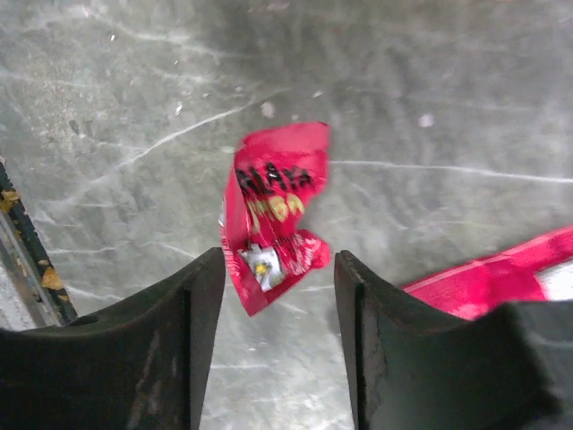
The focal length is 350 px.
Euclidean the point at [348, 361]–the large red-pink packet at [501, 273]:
13.8 cm
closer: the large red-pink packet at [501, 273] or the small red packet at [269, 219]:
the small red packet
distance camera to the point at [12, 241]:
17.8 cm
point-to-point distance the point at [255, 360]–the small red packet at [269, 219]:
10.5 cm
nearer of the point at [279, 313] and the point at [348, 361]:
the point at [348, 361]
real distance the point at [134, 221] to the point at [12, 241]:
6.1 cm
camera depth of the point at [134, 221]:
18.7 cm
